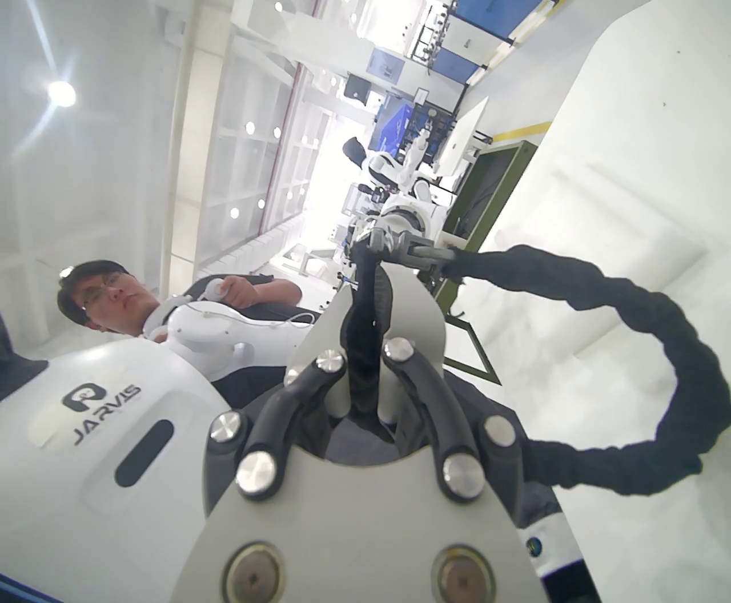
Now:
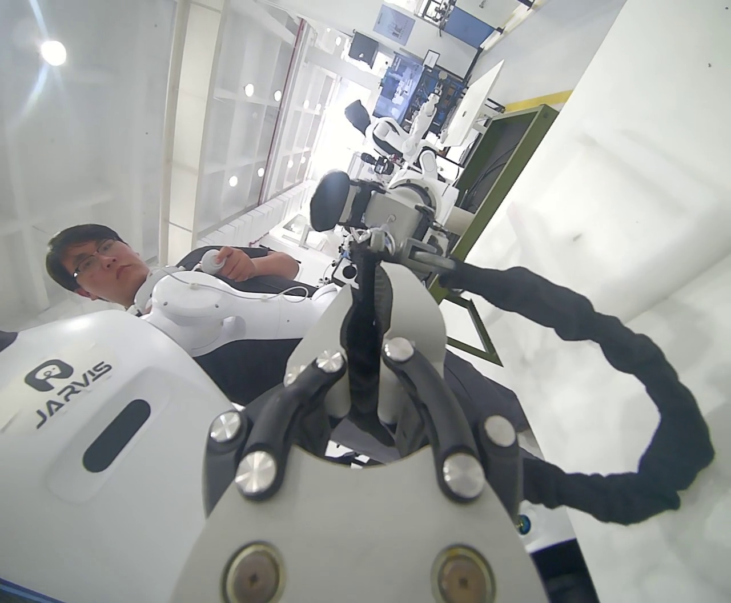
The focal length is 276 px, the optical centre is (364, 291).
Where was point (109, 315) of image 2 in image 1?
[133, 342]
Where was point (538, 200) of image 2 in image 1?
[522, 228]
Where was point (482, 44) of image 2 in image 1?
[468, 81]
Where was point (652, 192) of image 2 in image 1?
[617, 220]
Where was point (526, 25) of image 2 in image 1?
[508, 61]
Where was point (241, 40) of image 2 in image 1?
[242, 82]
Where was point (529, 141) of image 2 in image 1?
[512, 173]
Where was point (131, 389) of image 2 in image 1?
[157, 410]
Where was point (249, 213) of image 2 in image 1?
[249, 243]
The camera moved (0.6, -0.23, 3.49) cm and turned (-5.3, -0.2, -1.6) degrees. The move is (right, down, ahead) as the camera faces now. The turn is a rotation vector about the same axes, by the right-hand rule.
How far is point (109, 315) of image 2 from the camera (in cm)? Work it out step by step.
In image 1: (133, 342)
Lens distortion: too large to triangulate
Depth ≈ 31.2 cm
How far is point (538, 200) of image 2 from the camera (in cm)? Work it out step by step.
In image 1: (522, 228)
Lens distortion: small
With the camera's turn undone = (522, 228) rotated by (5.3, 0.2, 1.6) degrees = (529, 205)
Disparity in x = 529 − 538 = -9 px, too small to triangulate
Depth ≈ 43.2 cm
